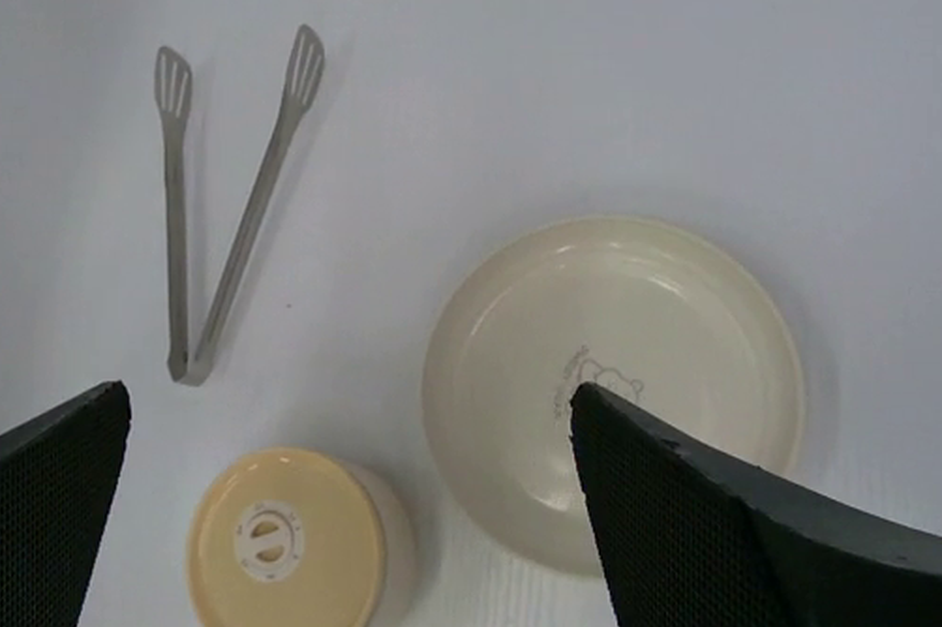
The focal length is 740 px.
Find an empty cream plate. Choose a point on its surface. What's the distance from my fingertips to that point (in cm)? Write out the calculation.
Where the fingertips would meet: at (343, 395), depth ≈ 14.9 cm
Empty cream plate: at (618, 365), depth ≈ 41.5 cm
Ahead = object depth − fingertip depth = 41.5 − 14.9 = 26.6 cm
Right of the fingertips ≈ 14.9 cm
Down from the fingertips ≈ 1.9 cm
Total distance = √(ahead² + right² + down²) = √(26.6² + 14.9² + 1.9²) = 30.5 cm
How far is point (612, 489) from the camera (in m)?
0.127
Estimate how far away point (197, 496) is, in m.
0.496
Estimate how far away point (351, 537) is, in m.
0.377
